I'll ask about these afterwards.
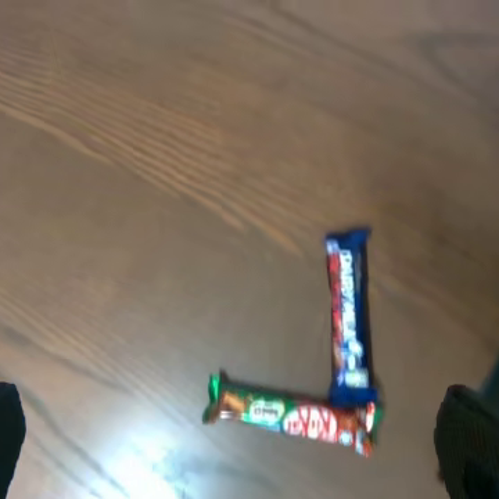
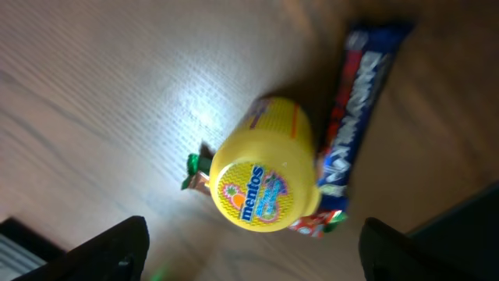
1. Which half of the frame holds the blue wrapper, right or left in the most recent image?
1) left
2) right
2
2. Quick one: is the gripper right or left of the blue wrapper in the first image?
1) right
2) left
2
